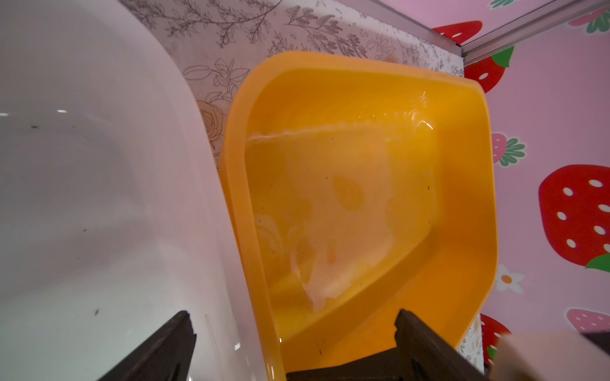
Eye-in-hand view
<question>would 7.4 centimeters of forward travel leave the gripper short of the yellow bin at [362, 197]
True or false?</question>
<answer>True.</answer>
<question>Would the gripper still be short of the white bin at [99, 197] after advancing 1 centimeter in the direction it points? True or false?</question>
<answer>True.</answer>
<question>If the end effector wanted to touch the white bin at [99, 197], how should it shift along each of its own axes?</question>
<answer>Left 10.4 centimeters; up 3.7 centimeters; forward 3.6 centimeters.</answer>
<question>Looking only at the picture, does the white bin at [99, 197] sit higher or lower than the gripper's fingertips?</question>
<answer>Higher.</answer>
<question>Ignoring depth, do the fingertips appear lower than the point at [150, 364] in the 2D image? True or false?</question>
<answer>False.</answer>
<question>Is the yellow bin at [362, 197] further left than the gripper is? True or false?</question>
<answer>False.</answer>
